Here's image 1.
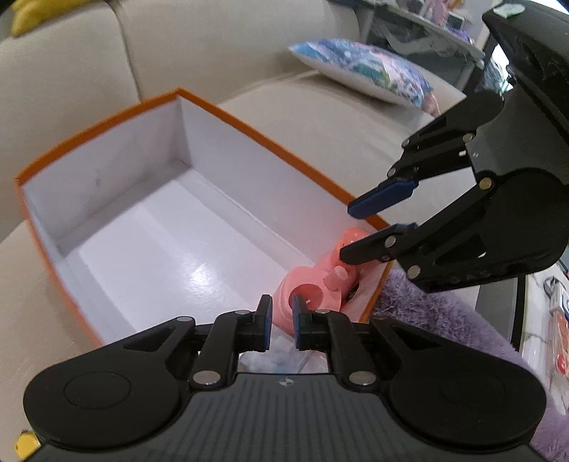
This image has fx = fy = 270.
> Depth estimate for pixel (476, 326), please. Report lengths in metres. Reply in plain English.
Measured from the camera, pixel (476, 326) is 0.19 metres away.
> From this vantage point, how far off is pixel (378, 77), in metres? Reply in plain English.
The z-distance from the camera to pixel (378, 77) is 0.47 metres.
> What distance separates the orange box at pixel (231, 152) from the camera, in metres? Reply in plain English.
The orange box at pixel (231, 152) sits 0.27 metres from the camera.
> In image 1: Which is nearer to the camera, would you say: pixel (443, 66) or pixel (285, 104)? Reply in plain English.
Measured from the camera, the closer of pixel (443, 66) and pixel (285, 104) is pixel (285, 104).
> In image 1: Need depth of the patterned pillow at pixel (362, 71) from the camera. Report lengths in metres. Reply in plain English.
The distance from the camera to the patterned pillow at pixel (362, 71) is 0.48 metres.
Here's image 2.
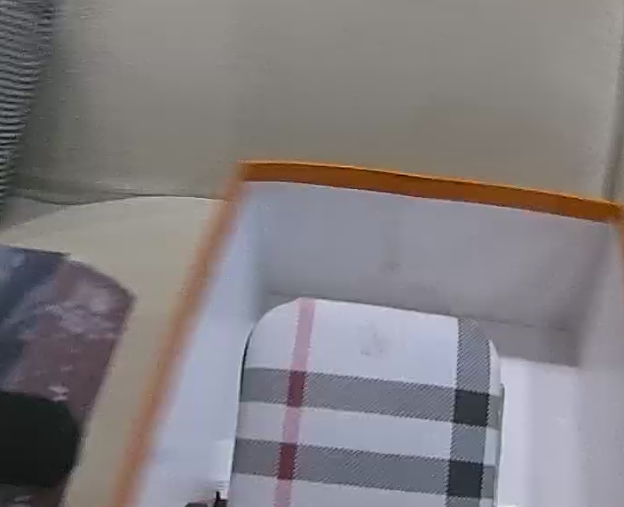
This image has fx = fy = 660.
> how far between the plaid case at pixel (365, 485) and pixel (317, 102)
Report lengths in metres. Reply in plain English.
The distance of the plaid case at pixel (365, 485) from pixel (317, 102) is about 0.46 metres.
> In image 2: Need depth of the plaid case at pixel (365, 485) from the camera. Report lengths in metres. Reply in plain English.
The z-distance from the camera to the plaid case at pixel (365, 485) is 0.12 metres.
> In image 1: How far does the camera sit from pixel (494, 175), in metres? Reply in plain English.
Pixel (494, 175) sits 0.09 metres from the camera.
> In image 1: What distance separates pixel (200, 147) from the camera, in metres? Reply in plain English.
Along the camera's viewing axis, pixel (200, 147) is 0.30 metres out.
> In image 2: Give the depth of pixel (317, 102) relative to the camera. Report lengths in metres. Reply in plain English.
The picture puts pixel (317, 102) at a depth of 0.55 metres.
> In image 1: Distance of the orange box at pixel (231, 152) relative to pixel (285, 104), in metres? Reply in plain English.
The distance from pixel (285, 104) to the orange box at pixel (231, 152) is 0.28 metres.
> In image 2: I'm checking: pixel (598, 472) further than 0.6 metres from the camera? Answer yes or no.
No.
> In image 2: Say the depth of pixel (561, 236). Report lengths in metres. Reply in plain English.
The picture puts pixel (561, 236) at a depth of 0.37 metres.
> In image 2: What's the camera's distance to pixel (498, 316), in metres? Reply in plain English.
Looking through the camera, pixel (498, 316) is about 0.43 metres away.
